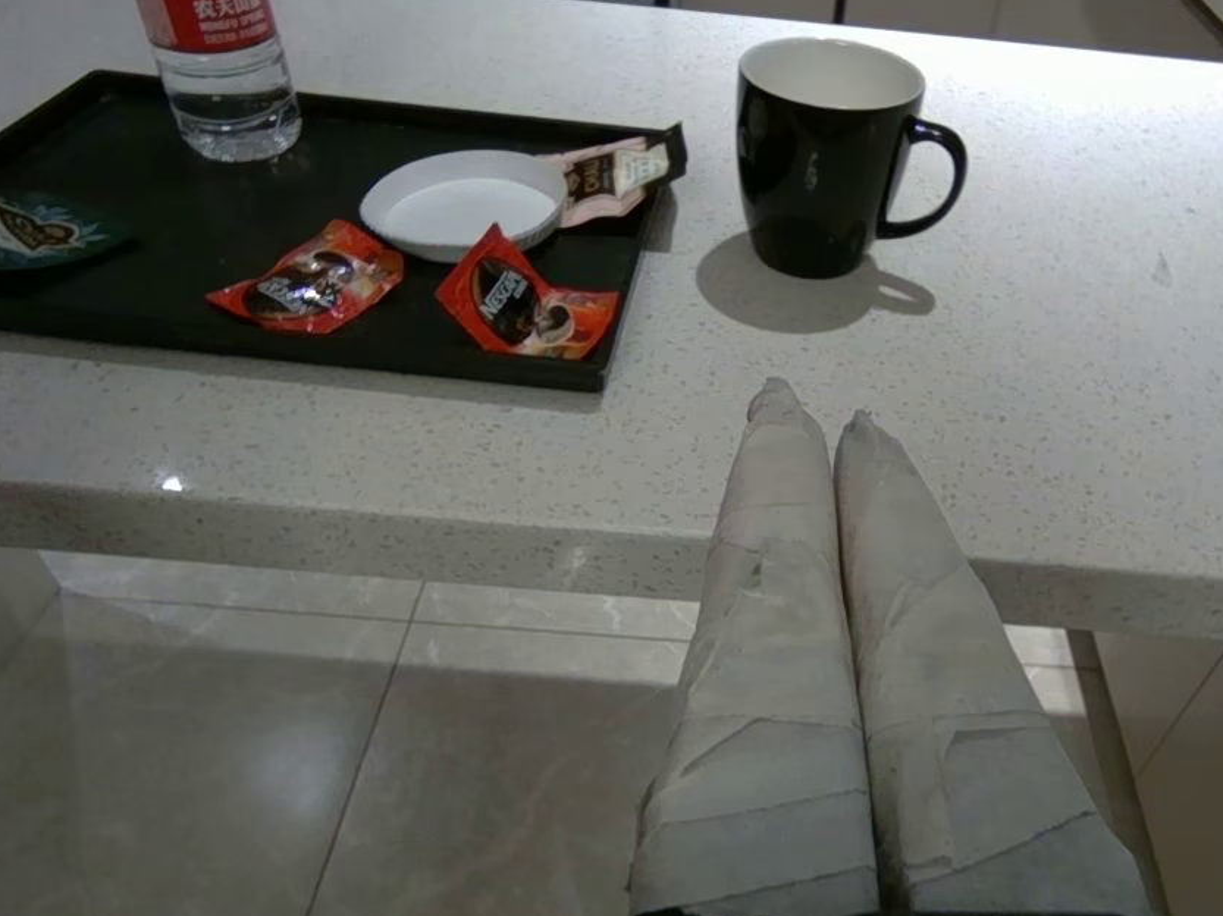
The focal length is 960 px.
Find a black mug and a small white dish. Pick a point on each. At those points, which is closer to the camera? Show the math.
Black mug: pixel (833, 126), depth ≈ 39.8 cm
Small white dish: pixel (433, 203), depth ≈ 45.4 cm
Compare the depths: 39.8 < 45.4
Closer to the camera: black mug
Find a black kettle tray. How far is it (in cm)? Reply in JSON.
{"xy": [219, 215], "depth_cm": 43.9}
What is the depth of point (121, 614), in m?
1.263
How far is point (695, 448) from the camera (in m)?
0.370
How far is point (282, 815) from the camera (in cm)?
111.4
